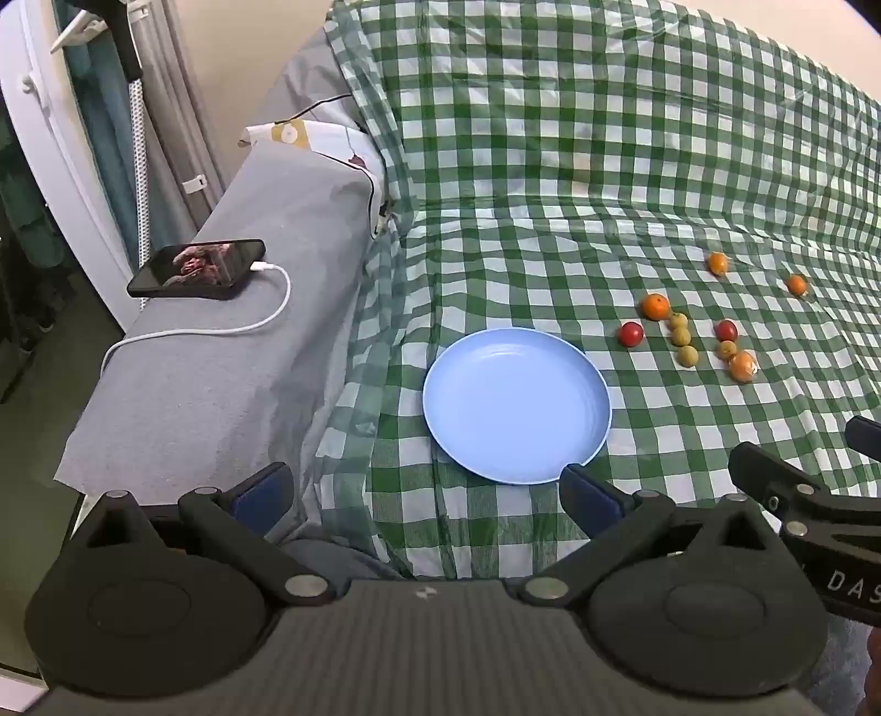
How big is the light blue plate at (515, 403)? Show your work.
True span ≈ 19.7 cm
Edge pixels: (423, 406), (610, 406)
Apparent span = 610 - 423 = 187 px
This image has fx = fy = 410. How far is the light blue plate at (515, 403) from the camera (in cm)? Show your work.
Depth = focal length · true span / apparent span = 410 · 19.7 / 187 = 43.2 cm
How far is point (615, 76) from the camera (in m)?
0.522
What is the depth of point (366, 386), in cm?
42.6
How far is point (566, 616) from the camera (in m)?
0.052
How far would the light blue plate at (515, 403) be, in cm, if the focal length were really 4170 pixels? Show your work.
Depth = focal length · true span / apparent span = 4170 · 19.7 / 187 = 439.3 cm
